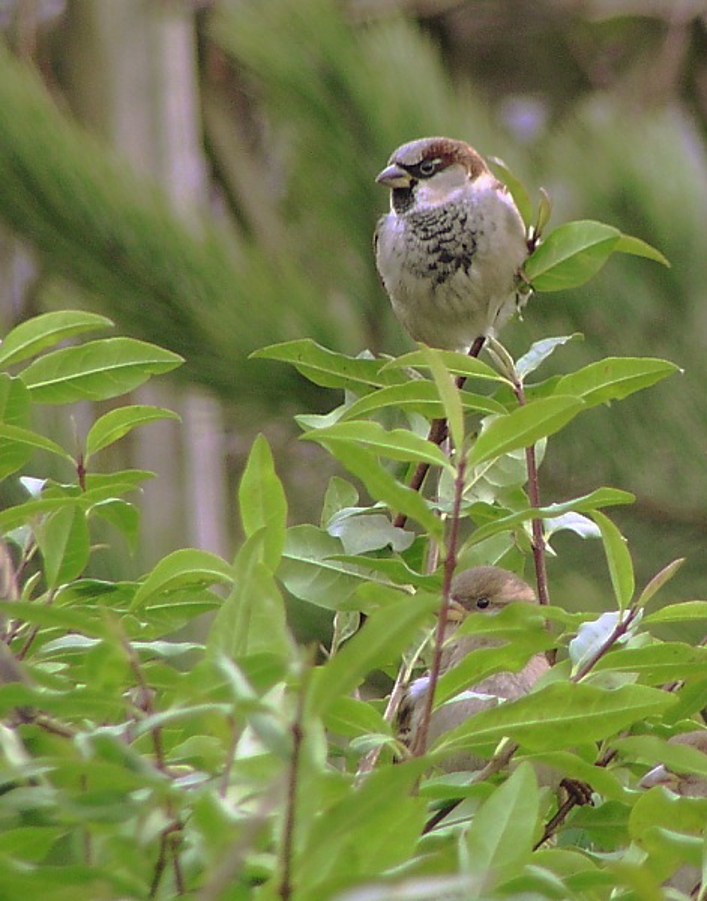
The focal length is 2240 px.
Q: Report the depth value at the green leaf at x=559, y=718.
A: Around 74.5 centimetres.
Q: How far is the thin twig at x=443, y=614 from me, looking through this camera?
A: Around 73.8 centimetres.
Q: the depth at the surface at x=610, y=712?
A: Around 74.6 centimetres.
